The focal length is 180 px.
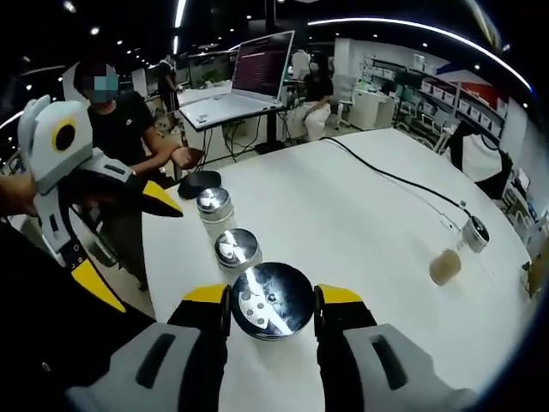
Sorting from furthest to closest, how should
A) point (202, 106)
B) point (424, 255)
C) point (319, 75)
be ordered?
point (319, 75)
point (202, 106)
point (424, 255)

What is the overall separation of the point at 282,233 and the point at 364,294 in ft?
0.518

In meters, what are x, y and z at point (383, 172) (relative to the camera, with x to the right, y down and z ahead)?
(0.293, -0.087, 0.408)

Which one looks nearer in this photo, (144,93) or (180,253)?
(180,253)

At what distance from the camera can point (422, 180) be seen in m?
0.411

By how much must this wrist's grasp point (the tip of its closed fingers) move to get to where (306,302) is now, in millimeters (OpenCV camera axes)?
(10, 5, -28)

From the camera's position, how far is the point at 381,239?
10.65 inches

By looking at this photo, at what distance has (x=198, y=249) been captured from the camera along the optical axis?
0.861 feet

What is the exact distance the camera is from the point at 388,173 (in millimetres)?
397

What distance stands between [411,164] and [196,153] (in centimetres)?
77.7

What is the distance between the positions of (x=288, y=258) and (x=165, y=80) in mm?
3907

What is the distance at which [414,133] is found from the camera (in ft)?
9.696

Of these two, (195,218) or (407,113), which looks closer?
(195,218)

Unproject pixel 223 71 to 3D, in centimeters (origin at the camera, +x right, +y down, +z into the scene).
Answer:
(-119.9, -330.7, 343.7)

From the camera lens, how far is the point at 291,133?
6.351ft

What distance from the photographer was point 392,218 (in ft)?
0.999

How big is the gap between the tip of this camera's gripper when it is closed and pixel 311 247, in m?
0.147

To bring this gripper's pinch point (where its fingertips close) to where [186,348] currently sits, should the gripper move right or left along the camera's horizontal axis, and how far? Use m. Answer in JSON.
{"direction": "left", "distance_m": 0.040}

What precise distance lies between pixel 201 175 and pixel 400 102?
11.983ft

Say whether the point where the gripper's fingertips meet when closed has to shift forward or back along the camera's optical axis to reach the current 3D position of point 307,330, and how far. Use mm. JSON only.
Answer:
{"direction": "forward", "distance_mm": 47}

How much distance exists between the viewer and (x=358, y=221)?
11.88 inches

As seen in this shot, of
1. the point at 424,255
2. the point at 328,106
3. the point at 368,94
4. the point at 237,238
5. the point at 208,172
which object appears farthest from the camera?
the point at 368,94

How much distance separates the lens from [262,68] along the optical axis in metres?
0.459

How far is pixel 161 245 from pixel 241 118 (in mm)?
353

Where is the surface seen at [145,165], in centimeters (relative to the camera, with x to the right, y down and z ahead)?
(-47.5, -15.2, 54.5)

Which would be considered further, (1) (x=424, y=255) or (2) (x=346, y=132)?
(2) (x=346, y=132)

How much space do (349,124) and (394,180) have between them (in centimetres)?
305.2
